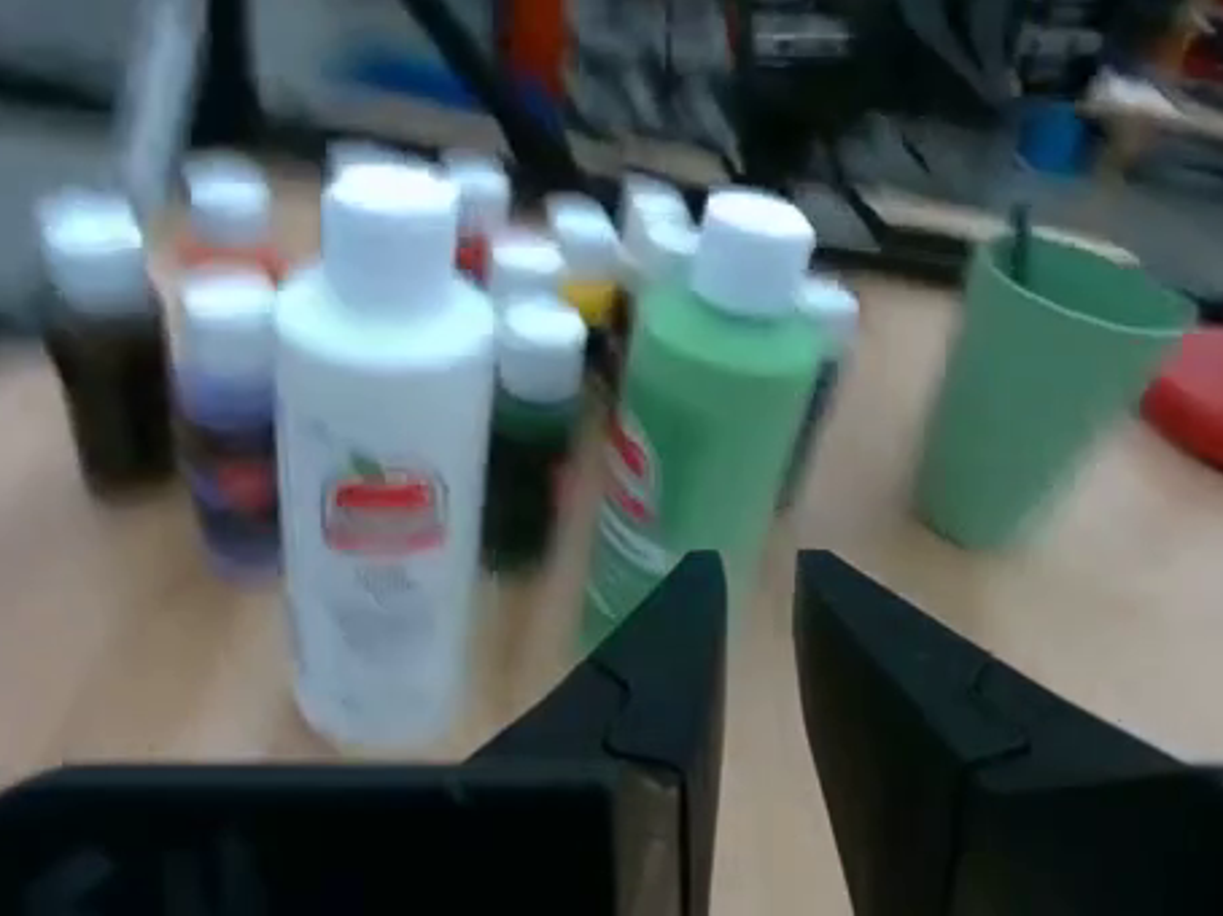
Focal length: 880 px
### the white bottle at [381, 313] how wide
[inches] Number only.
1.8

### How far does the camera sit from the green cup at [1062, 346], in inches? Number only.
12.4

